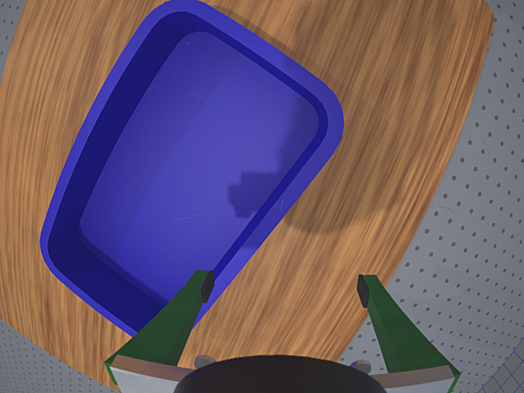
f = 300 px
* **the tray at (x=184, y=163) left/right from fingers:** 2.5 in to the left.
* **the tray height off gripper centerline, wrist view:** 1.6 in up.
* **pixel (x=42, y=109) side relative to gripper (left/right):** Left.
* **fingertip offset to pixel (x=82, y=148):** 4.4 in to the left / 2.3 in up / 0.9 in forward.
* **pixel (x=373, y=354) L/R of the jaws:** Right.
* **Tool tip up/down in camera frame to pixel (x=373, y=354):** Down.
